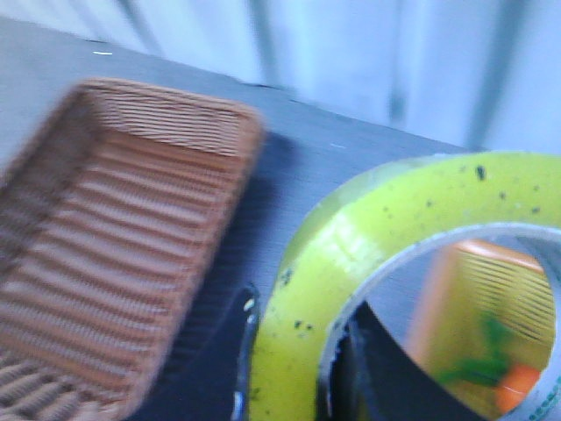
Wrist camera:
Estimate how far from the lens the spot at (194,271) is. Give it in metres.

0.348

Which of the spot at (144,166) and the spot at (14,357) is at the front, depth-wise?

spot at (14,357)

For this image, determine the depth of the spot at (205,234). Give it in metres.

0.365

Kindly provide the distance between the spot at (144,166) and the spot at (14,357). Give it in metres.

0.221

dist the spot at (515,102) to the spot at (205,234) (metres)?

0.319

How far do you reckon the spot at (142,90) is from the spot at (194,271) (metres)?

0.236

